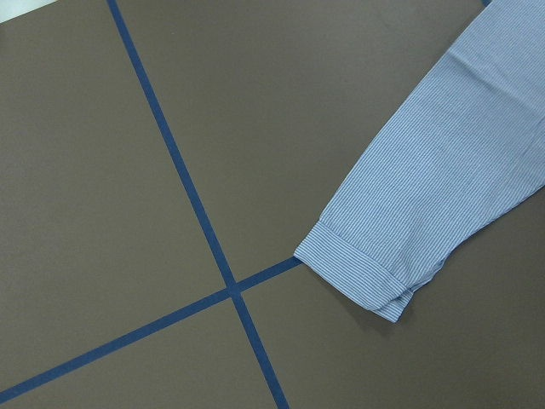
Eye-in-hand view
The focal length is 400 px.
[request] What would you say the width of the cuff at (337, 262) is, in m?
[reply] Around 0.044 m.
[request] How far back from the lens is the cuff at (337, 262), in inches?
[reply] Around 15.3 in.
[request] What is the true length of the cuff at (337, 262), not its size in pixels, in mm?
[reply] Around 114 mm.
